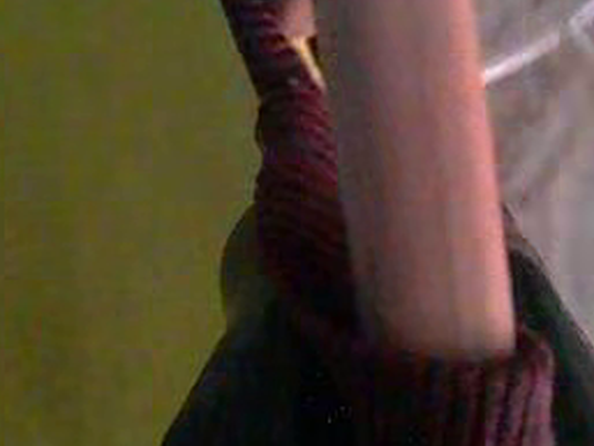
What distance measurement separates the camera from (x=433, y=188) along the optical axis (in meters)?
0.056

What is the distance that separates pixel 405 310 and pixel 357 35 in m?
0.017

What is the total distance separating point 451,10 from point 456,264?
0.61 inches

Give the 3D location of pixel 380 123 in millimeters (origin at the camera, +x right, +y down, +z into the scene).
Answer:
(5, -6, 56)

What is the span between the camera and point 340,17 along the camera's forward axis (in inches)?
2.20

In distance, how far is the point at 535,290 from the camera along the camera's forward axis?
0.228 feet

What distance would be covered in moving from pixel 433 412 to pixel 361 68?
2.1 cm

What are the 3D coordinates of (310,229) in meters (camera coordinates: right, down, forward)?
(0.001, 0.000, 0.068)

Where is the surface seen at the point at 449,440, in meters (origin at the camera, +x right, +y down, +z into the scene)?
(0.009, 0.013, 0.056)

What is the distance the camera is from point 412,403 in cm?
5.7

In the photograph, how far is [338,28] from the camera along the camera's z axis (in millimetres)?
56

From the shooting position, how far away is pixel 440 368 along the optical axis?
0.188 feet

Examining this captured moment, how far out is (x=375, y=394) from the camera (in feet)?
0.192

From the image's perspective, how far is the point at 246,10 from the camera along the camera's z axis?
3.10 inches

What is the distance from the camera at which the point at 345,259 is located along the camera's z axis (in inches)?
2.56
